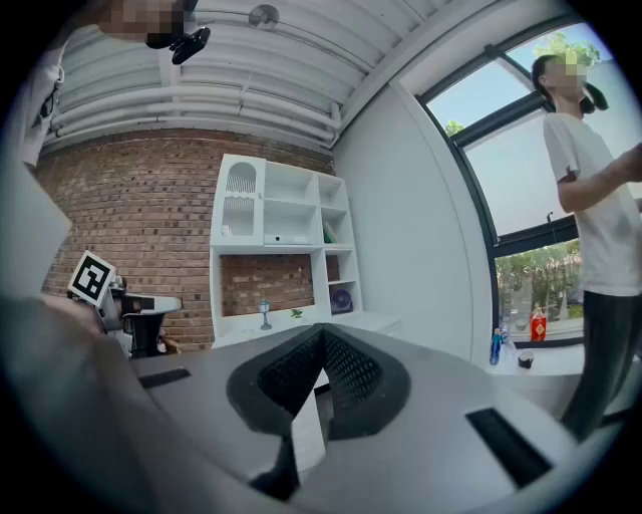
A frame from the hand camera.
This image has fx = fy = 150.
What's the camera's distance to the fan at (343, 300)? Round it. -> 108 centimeters or so.
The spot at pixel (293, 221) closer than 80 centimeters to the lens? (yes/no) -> No
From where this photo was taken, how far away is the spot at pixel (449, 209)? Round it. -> 70 centimeters, roughly.
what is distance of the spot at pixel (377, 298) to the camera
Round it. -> Close to 113 centimeters.
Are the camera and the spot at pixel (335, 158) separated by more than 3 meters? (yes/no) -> No
